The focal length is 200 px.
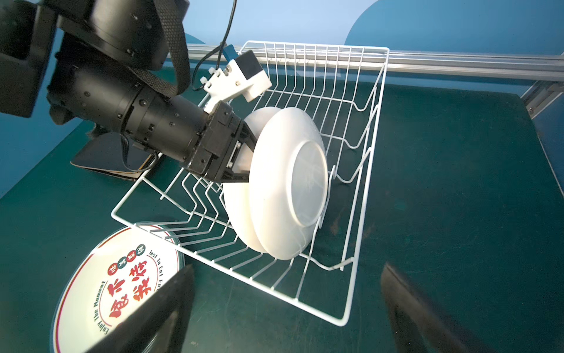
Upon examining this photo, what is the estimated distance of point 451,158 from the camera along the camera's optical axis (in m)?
0.38

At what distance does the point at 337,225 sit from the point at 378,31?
0.41m

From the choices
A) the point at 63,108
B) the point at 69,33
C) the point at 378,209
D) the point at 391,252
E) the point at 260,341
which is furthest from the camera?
the point at 378,209

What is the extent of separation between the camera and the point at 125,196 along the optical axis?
29.8 centimetres

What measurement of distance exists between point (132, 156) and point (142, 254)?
0.684 feet

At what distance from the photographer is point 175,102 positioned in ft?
0.59

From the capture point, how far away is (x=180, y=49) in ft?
0.50

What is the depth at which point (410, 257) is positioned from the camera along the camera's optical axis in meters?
0.30

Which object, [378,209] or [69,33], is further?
[378,209]

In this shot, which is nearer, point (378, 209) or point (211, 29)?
point (378, 209)

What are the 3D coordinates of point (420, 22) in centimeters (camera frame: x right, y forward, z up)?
(28.5, 41.2, 27.0)

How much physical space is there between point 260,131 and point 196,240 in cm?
24.4

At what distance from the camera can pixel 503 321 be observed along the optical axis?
10.01 inches

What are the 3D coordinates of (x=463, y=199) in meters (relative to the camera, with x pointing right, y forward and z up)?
(0.309, 0.339, -0.062)

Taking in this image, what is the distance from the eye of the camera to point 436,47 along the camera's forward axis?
43.5cm

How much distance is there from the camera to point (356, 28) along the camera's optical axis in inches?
18.10

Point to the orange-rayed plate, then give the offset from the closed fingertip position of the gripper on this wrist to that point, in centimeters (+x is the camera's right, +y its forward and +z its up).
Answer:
(290, 189), offset (0.9, 14.5, 1.9)

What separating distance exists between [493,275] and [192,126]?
1.422 ft

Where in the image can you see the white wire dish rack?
[305,48]
